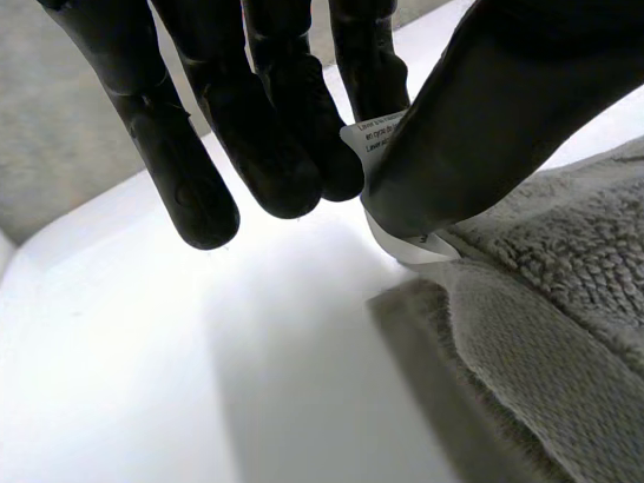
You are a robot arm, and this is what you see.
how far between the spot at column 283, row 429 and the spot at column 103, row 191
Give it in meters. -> The distance from the spot at column 283, row 429 to the spot at column 103, row 191 is 0.481 meters.
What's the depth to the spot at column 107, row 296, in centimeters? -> In camera coordinates, the spot at column 107, row 296 has a depth of 34.5 centimeters.
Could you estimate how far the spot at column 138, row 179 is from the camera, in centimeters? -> From where the picture was taken, the spot at column 138, row 179 is about 55.4 centimeters away.
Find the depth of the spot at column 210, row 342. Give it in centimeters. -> Relative to the camera, the spot at column 210, row 342 sits at a depth of 24.7 centimeters.
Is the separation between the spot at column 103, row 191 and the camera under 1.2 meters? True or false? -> true
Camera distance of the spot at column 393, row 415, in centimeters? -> The estimated depth of the spot at column 393, row 415 from the camera is 16.7 centimeters.
